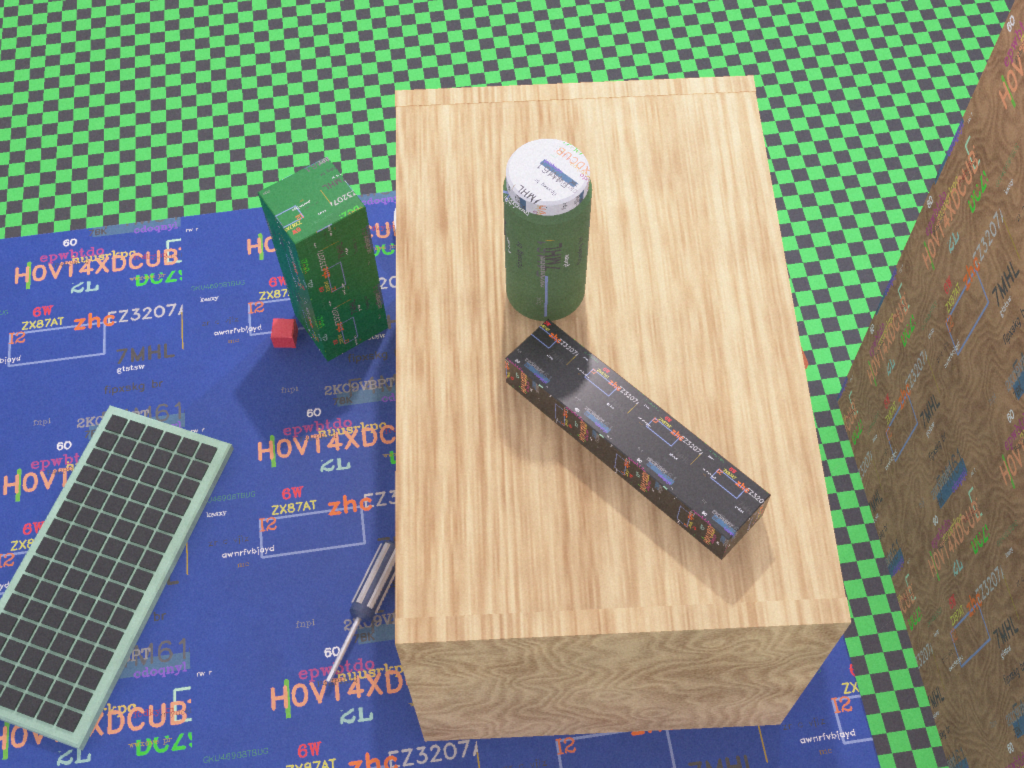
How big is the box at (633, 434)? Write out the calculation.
Actual size ~ 20.6 cm
Edges: (522, 342), (749, 529)
Size in pixels = sqrt((749 - 522)**2 + (529 - 342)**2) = 294 px
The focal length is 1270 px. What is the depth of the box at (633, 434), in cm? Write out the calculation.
Depth = focal length * actual size / size in pixels = 1270 * 20.6 / 294 = 89.0 cm
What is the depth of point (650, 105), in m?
1.063
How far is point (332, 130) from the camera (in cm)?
227.1
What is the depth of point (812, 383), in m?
2.010
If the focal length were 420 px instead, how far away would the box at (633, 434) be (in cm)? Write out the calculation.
Depth = focal length * actual size / size in pixels = 420 * 20.6 / 294 = 29.4 cm
